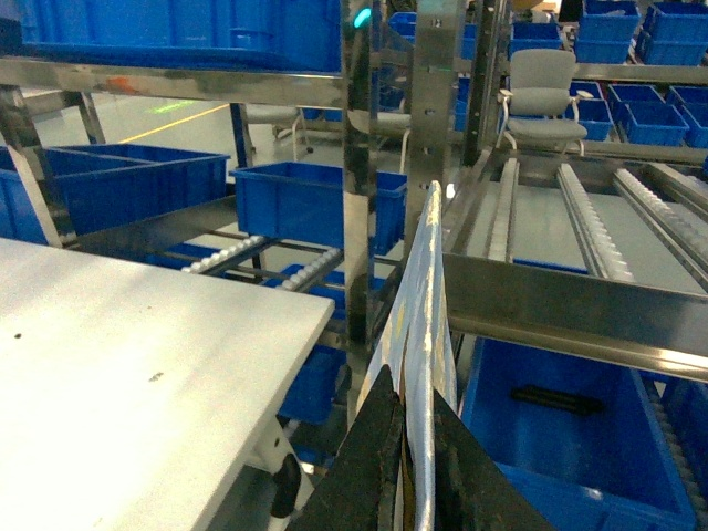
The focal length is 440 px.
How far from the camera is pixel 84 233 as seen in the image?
3.359ft

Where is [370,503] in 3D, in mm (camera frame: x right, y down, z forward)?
(1, 33, 63)

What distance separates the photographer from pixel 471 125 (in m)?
1.094

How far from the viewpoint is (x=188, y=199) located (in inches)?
53.72

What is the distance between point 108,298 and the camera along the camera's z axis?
2.495 feet

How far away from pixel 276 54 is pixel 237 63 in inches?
2.87

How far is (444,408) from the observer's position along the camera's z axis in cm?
8.2

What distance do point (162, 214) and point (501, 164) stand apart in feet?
3.118

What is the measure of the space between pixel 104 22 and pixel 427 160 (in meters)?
0.507

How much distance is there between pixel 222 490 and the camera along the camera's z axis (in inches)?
17.07

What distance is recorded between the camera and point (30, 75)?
0.723 metres

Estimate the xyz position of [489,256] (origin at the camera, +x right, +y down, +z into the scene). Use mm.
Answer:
(182, -26, 632)

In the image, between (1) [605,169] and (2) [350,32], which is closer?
(2) [350,32]

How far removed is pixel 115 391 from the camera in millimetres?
568

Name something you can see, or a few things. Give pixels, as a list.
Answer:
- bag [426, 300]

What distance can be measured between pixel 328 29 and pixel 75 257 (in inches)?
25.76

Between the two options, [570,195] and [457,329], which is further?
[570,195]

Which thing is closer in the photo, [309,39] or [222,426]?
[222,426]
